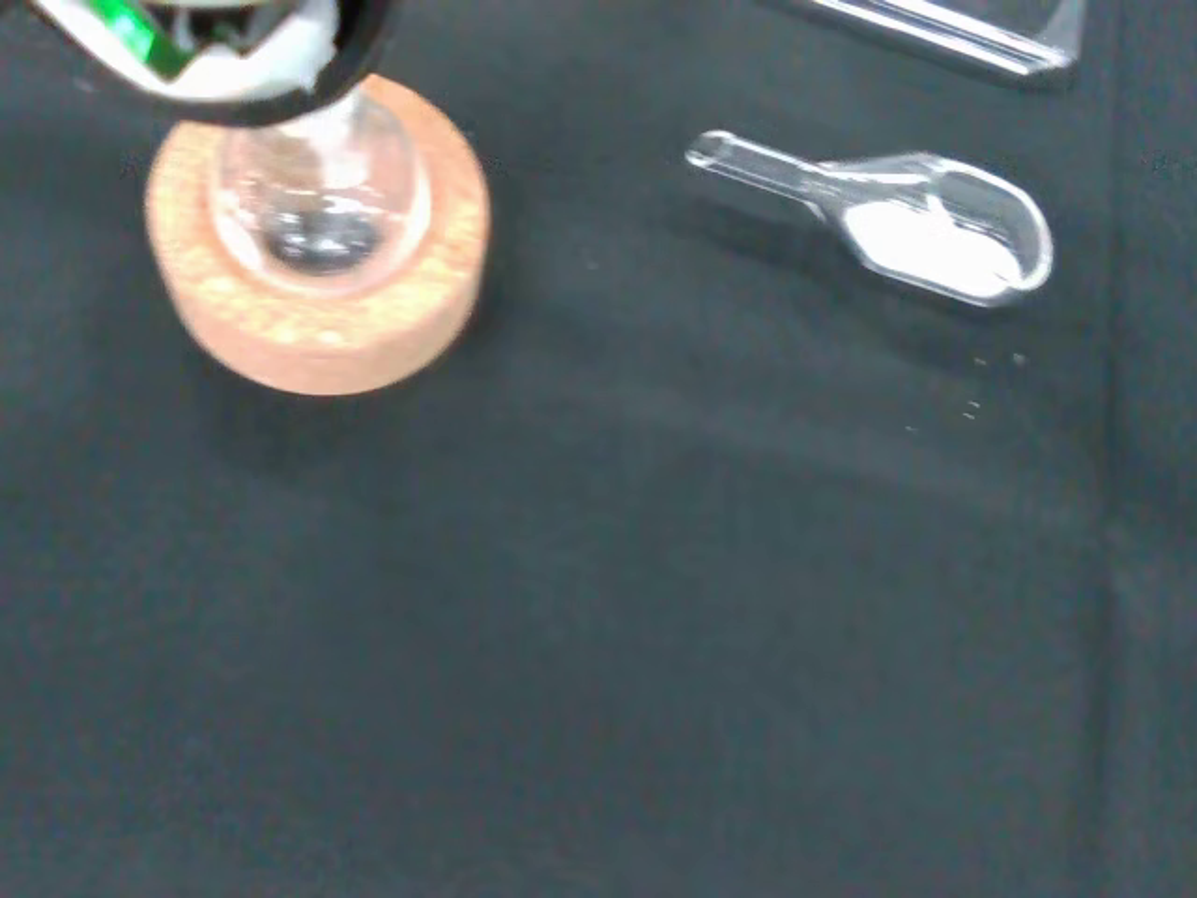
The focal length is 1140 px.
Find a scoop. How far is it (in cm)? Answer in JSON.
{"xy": [932, 223], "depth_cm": 33.0}
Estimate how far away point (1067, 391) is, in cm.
33.5
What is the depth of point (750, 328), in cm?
32.2
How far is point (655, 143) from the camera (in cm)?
33.7
